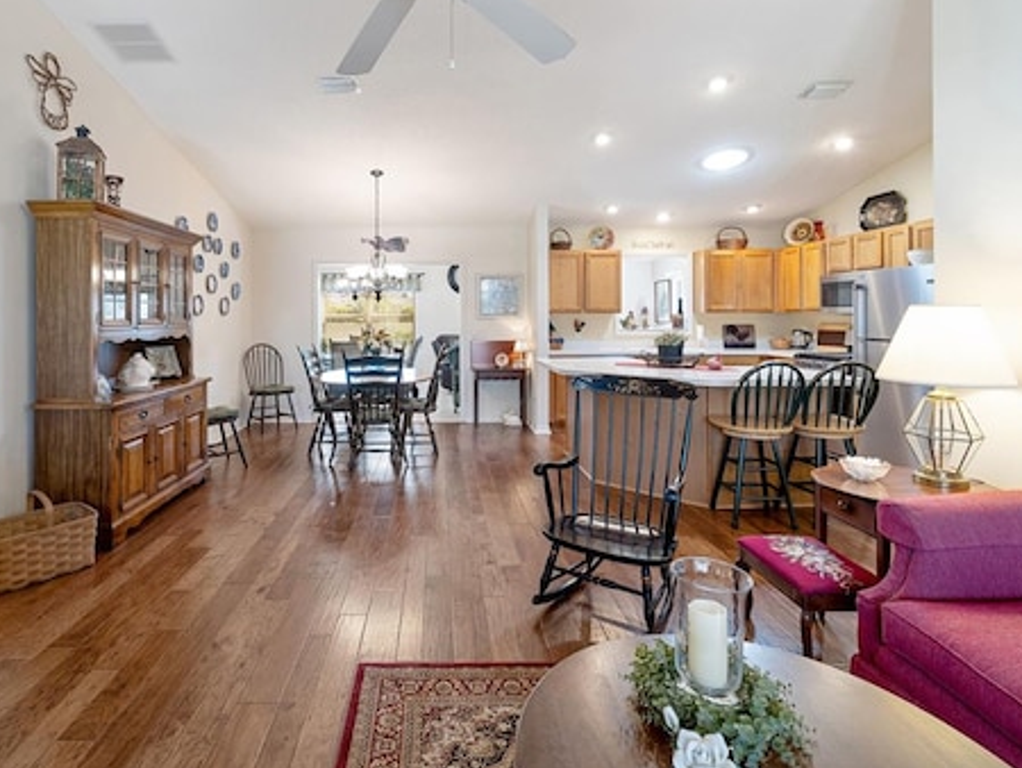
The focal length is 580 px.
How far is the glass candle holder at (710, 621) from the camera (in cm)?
118.8
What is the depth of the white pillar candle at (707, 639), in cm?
116.7
